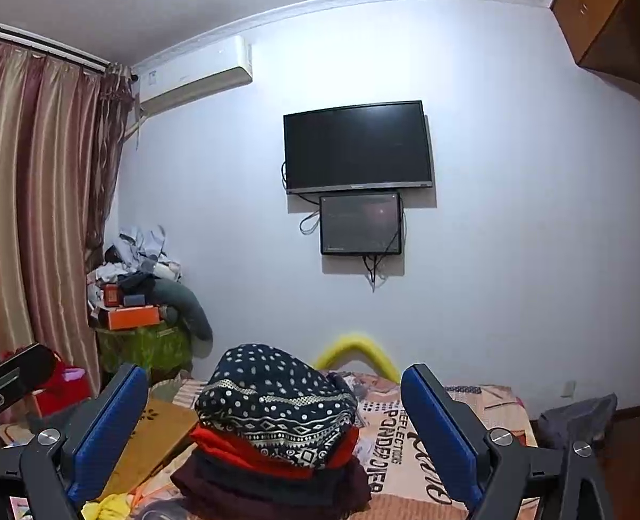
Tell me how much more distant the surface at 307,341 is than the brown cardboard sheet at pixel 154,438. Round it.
About 3 ft.
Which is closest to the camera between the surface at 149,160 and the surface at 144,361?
The surface at 144,361, I think.
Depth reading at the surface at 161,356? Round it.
The surface at 161,356 sits about 5 ft away.
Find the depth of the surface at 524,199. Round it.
I'd say 4 ft.
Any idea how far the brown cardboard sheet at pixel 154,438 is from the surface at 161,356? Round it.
Somewhere around 3 ft.
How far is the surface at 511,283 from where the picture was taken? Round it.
Maybe 4 ft.
